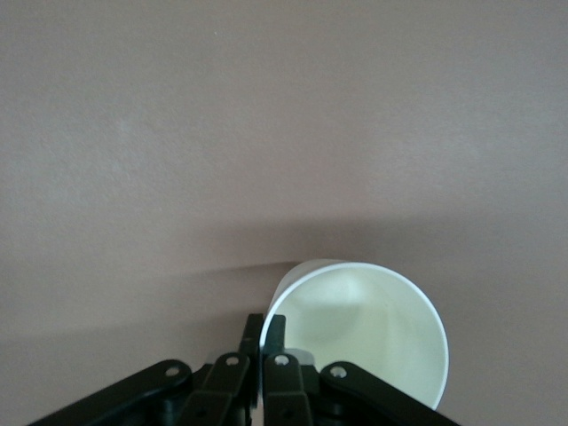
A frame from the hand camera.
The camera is 22.2 cm above the tabletop.
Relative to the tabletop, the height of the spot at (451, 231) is 0.0 cm.
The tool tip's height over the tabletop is 6.0 cm.
